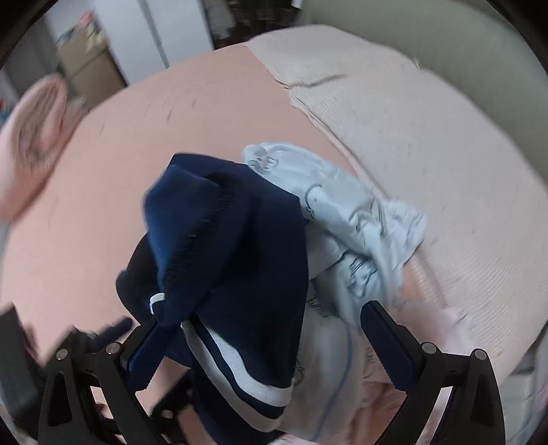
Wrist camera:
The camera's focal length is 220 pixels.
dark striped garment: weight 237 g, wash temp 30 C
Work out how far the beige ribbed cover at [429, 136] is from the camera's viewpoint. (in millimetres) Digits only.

274

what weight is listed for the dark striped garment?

It's listed at 237 g.

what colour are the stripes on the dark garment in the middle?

The stripes are white.

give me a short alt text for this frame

A robot gripper reaches over a pile of crumpled clothes on a bed.

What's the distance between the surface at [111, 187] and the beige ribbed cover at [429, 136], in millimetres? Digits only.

621

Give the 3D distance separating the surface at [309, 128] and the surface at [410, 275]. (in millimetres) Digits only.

299

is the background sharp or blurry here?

Blurry, especially toward the top

